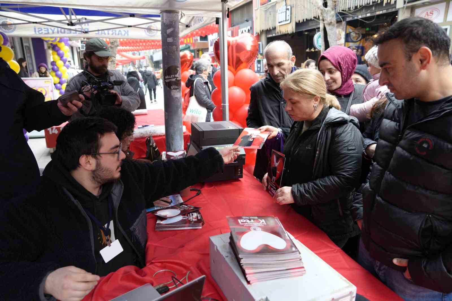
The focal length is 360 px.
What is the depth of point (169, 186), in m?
1.648
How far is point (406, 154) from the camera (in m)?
1.138
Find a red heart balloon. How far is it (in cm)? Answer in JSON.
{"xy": [239, 51], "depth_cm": 366.9}
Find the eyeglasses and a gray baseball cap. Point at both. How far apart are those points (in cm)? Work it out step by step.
Eyeglasses: pixel (113, 153), depth: about 143.5 cm
Gray baseball cap: pixel (98, 47), depth: about 244.5 cm
Difference in the image plane: about 81.5 cm
Depth difference = 244.5 - 143.5 = 101.0 cm
Straight-line distance = sqrt(difference in the image plane^2 + depth difference^2) = sqrt(81.5^2 + 101.0^2) = 129.8 cm
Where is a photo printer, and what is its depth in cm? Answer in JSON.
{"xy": [218, 142], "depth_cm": 207.2}
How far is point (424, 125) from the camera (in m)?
1.115
